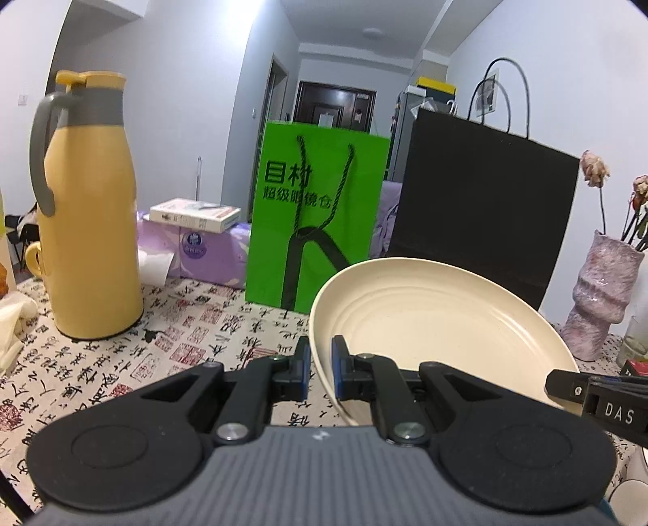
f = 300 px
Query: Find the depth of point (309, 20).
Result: Maybe 2958 millimetres.
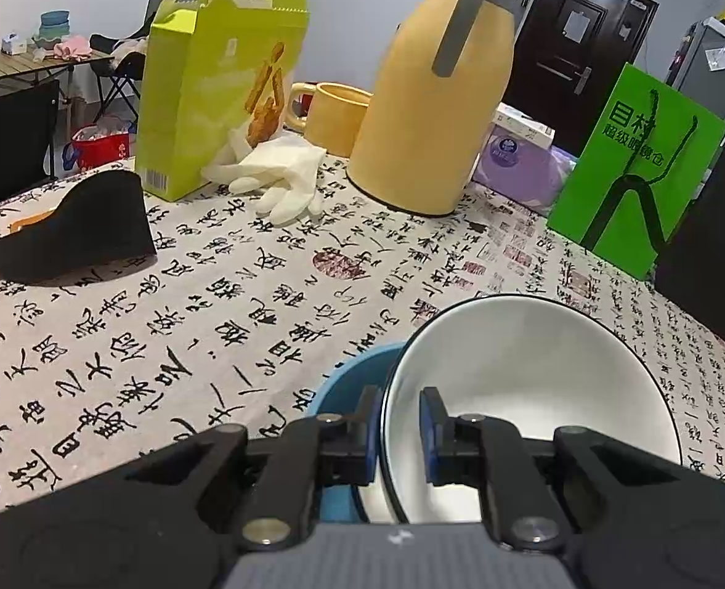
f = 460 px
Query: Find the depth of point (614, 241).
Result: Maybe 612 millimetres.
